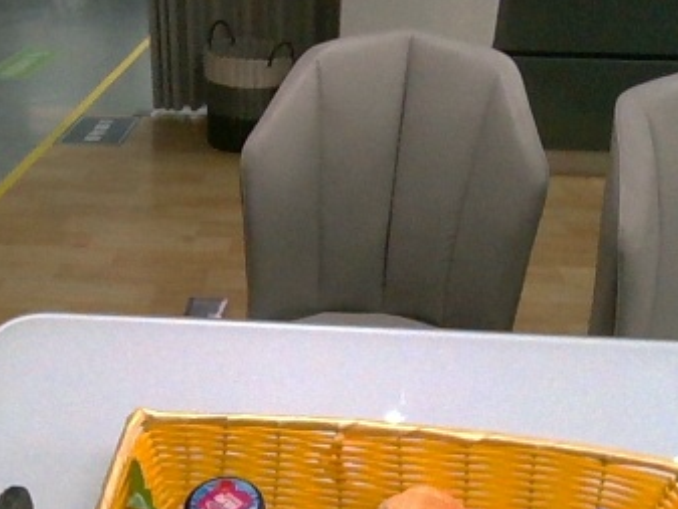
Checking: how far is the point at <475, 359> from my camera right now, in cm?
approx. 79.1cm
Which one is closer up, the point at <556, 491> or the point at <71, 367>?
the point at <556, 491>
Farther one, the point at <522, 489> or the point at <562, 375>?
the point at <562, 375>
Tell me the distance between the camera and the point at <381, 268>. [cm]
approx. 111.5cm
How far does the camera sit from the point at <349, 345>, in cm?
approx. 80.0cm
